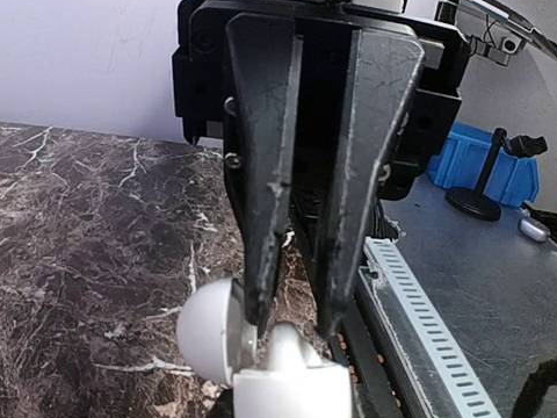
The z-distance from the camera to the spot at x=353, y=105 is 9.2cm.
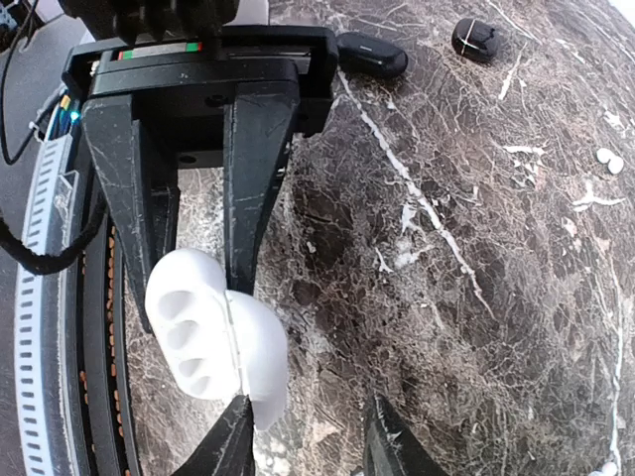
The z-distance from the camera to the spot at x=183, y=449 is 17.7cm.
